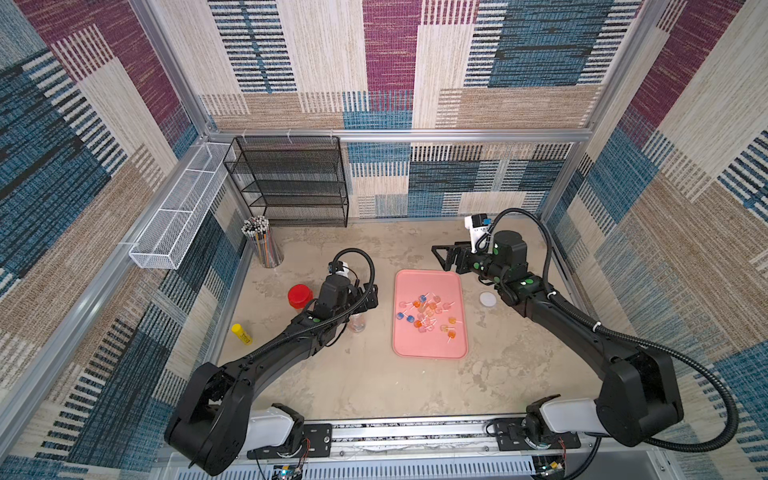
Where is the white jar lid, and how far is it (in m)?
(486, 299), 0.998 m
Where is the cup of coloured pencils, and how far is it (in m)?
(258, 228), 0.959 m
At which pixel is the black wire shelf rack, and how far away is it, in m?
(289, 181), 1.125 m
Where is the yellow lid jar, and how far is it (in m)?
(237, 328), 0.846 m
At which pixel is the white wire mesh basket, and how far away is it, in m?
(204, 172), 0.892 m
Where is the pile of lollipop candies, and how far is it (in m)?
(427, 312), 0.968 m
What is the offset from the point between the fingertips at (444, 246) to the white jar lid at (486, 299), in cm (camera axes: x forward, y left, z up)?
17.5, -17.2, -17.1
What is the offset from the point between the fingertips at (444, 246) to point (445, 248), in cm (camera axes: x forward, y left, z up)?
-8.2, 1.3, -0.5
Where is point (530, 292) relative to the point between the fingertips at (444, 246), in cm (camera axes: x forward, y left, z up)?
-22.5, -12.7, -9.2
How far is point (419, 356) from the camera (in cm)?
86.4
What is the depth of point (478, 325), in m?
0.944
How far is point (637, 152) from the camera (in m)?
0.796
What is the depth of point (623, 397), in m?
0.421
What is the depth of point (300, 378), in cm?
85.1
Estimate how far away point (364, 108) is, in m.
0.915
